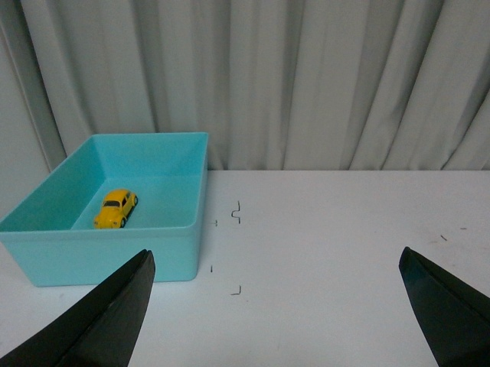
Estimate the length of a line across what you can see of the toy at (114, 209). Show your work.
Real size: about 4.6 cm
Endpoints: (102, 204), (127, 216)
Size in pixels = sqrt((127 - 102)^2 + (216 - 204)^2) = 28 px
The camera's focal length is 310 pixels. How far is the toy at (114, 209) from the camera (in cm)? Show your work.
Depth = focal length * real size / size in pixels = 310 * 4.6 / 28 = 50.9 cm
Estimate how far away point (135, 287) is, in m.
0.086
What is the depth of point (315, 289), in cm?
41.2
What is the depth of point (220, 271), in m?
0.435
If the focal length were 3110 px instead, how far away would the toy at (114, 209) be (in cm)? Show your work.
Depth = focal length * real size / size in pixels = 3110 * 4.6 / 28 = 510.9 cm
